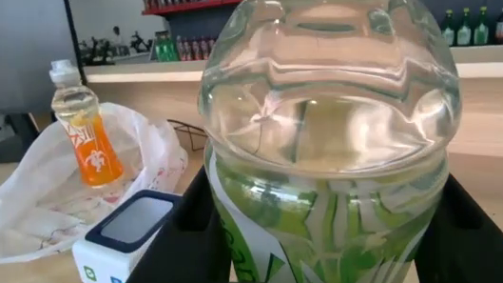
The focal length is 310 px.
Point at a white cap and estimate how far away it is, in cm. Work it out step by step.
Pixel: (65, 75)
Edges: (65, 59), (65, 83)
Span in the image = 83 - 59 = 24 px
True span: about 4.0 cm
Depth = focal length * true span / span in the image = 310 * 4.0 / 24 = 51.7 cm
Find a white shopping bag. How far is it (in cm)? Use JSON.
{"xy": [48, 209], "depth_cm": 52.0}
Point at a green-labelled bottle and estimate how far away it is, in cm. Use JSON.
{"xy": [481, 30], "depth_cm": 152.2}
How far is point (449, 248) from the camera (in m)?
0.074
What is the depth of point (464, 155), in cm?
50.5
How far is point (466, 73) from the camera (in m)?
0.392
